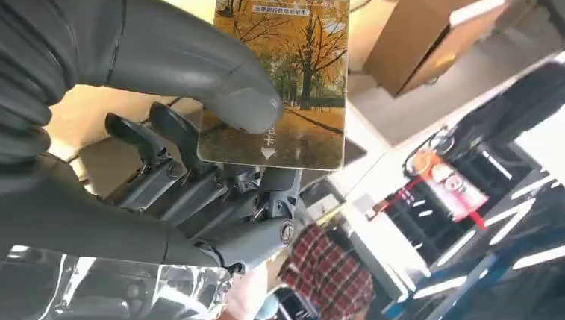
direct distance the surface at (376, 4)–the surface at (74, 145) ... 23.0 inches
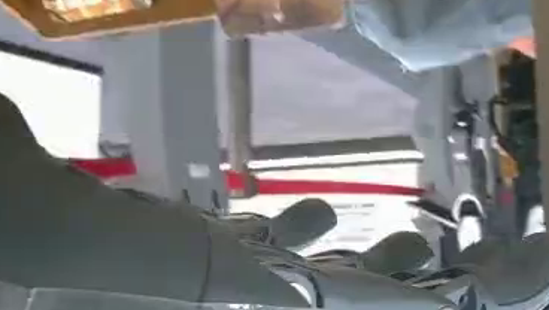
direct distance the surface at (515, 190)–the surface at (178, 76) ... 49.2 inches
